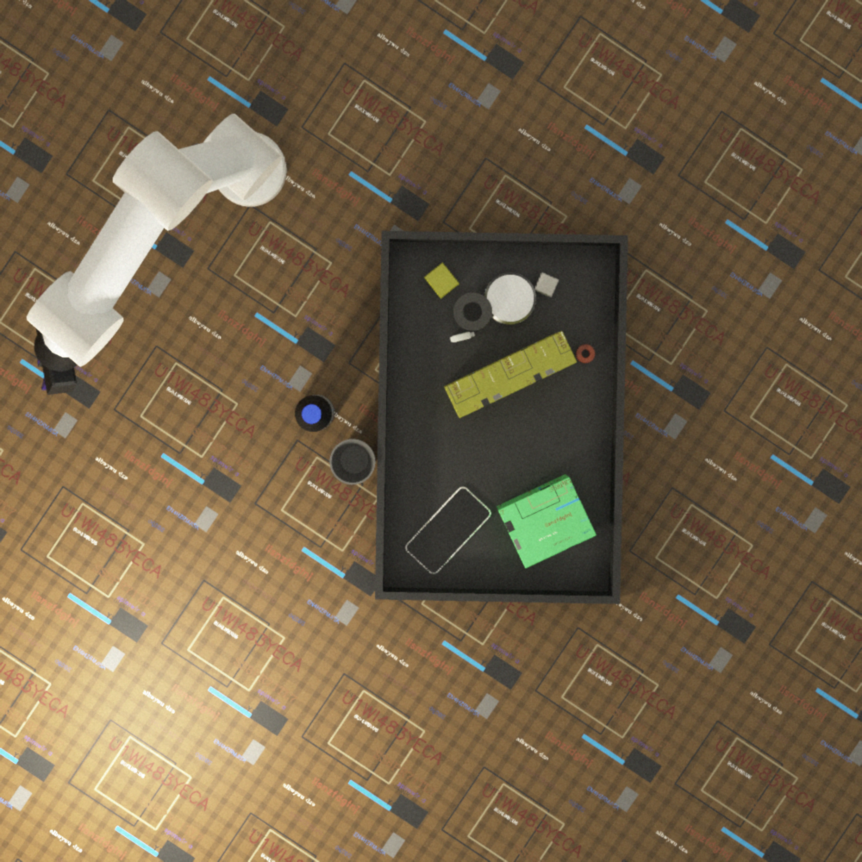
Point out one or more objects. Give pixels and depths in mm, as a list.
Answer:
- bottle [315, 413]: 3046 mm
- box [510, 374]: 3023 mm

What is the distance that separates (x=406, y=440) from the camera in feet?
10.470

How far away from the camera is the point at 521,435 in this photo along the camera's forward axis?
3.191m

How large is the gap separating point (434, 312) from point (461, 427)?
197mm

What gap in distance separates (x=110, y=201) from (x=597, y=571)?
40.04 inches

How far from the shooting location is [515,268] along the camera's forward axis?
318.3 centimetres

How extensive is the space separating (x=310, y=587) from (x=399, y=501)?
20.7cm

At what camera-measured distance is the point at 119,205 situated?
261.7 cm

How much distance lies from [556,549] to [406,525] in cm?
26.2

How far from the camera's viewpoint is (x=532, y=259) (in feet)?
10.443

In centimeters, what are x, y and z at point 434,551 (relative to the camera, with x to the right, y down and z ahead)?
(0.5, 20.0, 318.8)

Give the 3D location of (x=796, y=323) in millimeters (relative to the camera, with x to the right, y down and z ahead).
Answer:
(607, -179, 3190)

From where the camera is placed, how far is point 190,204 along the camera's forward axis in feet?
8.581

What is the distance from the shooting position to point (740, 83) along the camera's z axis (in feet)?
10.427

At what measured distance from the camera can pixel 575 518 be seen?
3.105m
